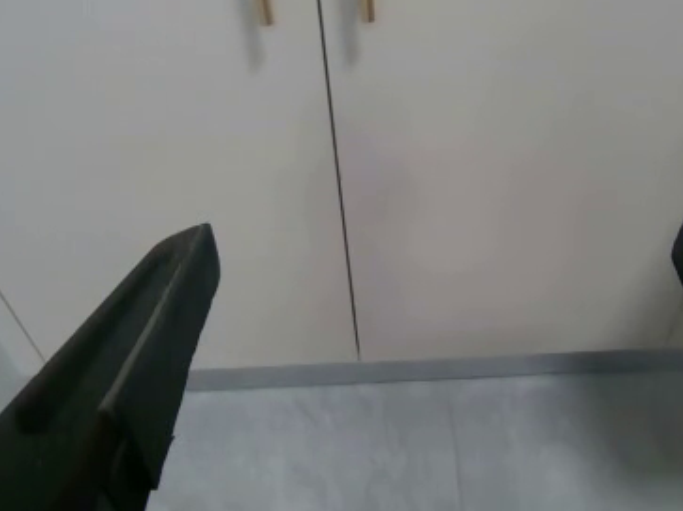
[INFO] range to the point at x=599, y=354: 85.3 cm
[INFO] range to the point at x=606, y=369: 86.9 cm
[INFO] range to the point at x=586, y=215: 63.8 cm
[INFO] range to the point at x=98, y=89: 55.4 cm
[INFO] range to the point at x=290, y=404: 89.2 cm
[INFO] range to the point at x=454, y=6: 50.1 cm
